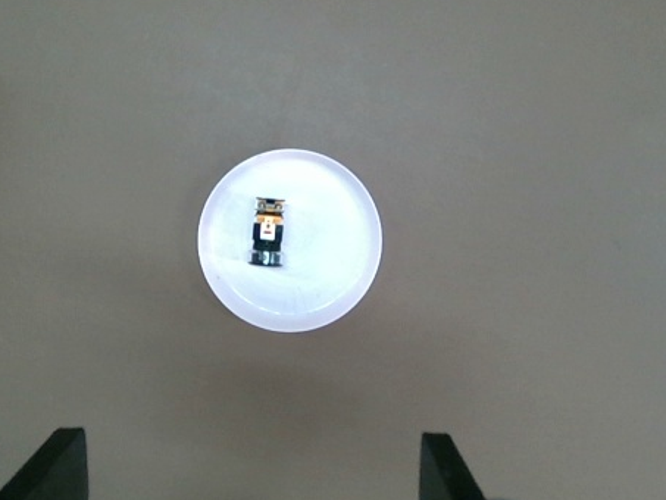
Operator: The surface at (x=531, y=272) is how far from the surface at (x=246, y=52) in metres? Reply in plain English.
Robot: I get 0.374 meters.
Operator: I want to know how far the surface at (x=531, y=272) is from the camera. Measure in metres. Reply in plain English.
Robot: I'd estimate 0.614 meters.
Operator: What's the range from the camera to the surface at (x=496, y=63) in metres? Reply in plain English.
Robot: About 0.585 meters from the camera.
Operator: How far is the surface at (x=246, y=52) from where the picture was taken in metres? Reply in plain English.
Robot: About 0.565 meters from the camera.
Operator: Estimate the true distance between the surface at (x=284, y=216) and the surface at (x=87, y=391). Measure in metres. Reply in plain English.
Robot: Around 0.283 meters.
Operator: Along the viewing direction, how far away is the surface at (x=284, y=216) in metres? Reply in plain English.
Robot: The surface at (x=284, y=216) sits about 0.582 meters away.
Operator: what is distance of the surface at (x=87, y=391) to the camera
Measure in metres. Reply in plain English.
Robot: Looks like 0.594 meters.
